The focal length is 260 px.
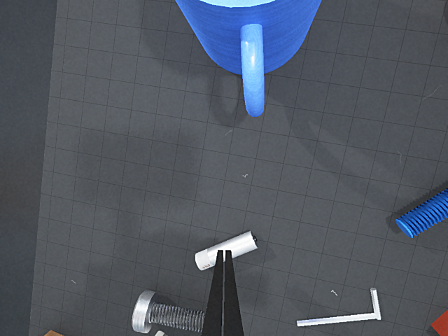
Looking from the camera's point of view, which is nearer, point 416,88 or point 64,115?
point 416,88

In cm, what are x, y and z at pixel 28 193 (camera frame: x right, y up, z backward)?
(-87.6, -11.4, -118.0)

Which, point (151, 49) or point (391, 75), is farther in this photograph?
point (151, 49)

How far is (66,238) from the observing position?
0.239 metres

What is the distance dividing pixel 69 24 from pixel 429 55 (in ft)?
0.913

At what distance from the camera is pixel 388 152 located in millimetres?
196

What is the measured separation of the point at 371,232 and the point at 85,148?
0.245m

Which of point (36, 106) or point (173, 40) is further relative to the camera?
point (36, 106)

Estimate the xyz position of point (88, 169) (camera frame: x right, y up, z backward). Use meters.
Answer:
(-0.118, -0.002, -0.230)

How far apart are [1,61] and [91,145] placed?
1.313 m

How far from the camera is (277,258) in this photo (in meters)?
0.215

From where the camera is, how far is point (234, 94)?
0.207 metres

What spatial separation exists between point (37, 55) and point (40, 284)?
47.46 inches

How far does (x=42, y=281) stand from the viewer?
9.74 inches

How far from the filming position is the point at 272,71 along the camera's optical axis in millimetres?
201

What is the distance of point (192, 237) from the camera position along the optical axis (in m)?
0.223

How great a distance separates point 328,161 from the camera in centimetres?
20.3
